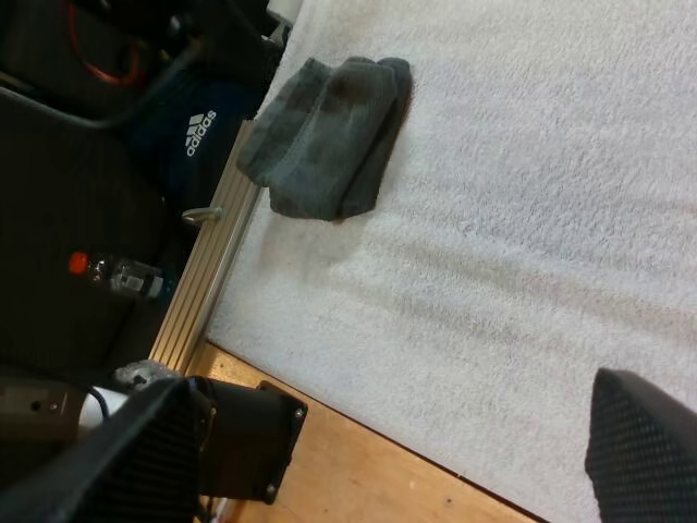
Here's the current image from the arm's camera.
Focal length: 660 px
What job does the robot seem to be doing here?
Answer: Probably folding or handling a cloth.
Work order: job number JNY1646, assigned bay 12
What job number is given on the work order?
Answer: The job number is JNY1646.
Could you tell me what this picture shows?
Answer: A folded dark grey-green cloth lies on a white, towel-like covering over a wooden surface, with a metal rail, a plastic bottle and dark items off to the left and black gripper fingers at the lower edges.
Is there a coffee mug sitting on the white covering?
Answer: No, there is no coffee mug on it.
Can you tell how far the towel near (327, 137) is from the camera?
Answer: 696 mm
